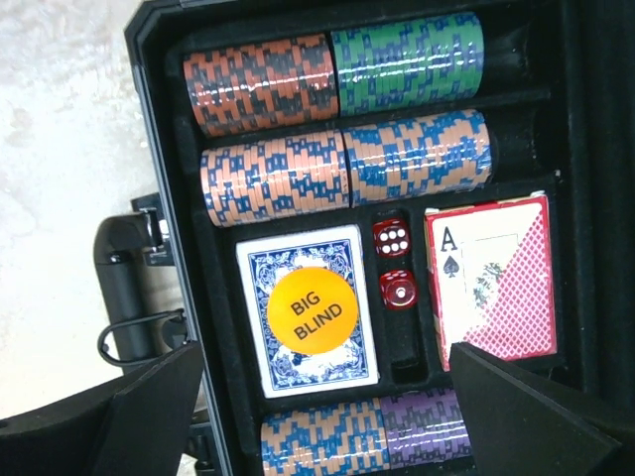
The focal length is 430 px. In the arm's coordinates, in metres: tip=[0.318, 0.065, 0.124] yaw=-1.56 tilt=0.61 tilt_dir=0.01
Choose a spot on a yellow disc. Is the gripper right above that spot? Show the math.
Yellow disc: pixel (312, 304)
Spot straight below the gripper: (326, 290)
Gap right in the picture ≈ -0.008 m
Gap up in the picture ≈ -0.008 m
Picture right, in the arm's axes = (cos(yaw), sin(yaw)) = (cos(-1.56), sin(-1.56)) = (0.011, -1.000)
Picture up, in the arm's axes = (-sin(yaw), cos(yaw)) = (1.000, 0.011)
Move = gap right * picture right + gap up * picture up = -0.008 * (0.011, -1.000) + (-0.008) * (1.000, 0.011) = (-0.008, 0.008) m
Target = tip + move = (0.318, 0.065) + (-0.008, 0.008) = (0.310, 0.073) m
Length of the move = sqrt((-0.008)^2 + 0.008^2) = 0.011 m
Lined up (within 0.02 m)? 0.011 < 0.02, so yes
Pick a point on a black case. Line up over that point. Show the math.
Black case: pixel (569, 99)
Spot straight below the gripper: (326, 290)
Gap right in the picture ≈ 0.118 m
Gap up in the picture ≈ 0.097 m
Picture right, in the arm's axes = (cos(yaw), sin(yaw)) = (cos(-1.56), sin(-1.56)) = (0.011, -1.000)
Picture up, in the arm's axes = (-sin(yaw), cos(yaw)) = (1.000, 0.011)
Move = gap right * picture right + gap up * picture up = 0.118 * (0.011, -1.000) + 0.097 * (1.000, 0.011) = (0.098, -0.117) m
Target = tip + move = (0.318, 0.065) + (0.098, -0.117) = (0.416, -0.052) m
Length of the move = sqrt(0.098^2 + (-0.117)^2) = 0.153 m
Lined up already (within 0.02 m)? 0.153 >= 0.02, so no
